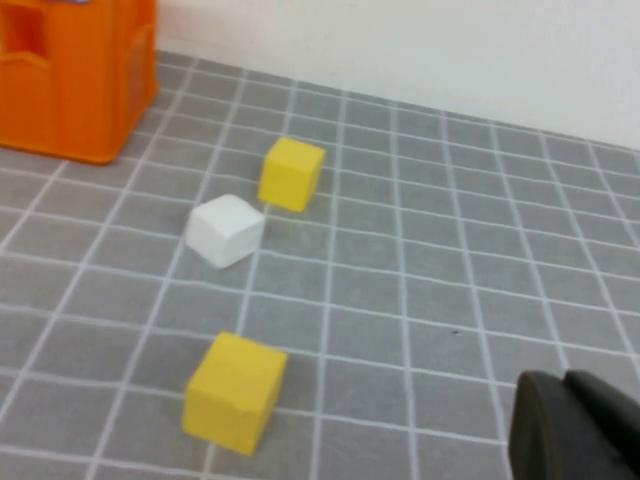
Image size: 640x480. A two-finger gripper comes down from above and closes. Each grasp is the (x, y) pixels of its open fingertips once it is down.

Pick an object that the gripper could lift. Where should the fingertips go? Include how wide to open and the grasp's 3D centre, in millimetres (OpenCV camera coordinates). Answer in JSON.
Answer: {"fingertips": [[179, 384], [289, 425]], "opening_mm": 58, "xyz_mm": [-41, 73, 294]}

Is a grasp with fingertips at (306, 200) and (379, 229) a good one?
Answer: No

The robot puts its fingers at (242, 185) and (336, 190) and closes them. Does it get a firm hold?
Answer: Yes

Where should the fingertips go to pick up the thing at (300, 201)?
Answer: [[254, 173], [327, 196]]

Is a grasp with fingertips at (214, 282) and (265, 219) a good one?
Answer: Yes

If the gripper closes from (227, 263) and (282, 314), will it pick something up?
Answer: No

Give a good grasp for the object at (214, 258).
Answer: [[177, 256], [268, 226]]

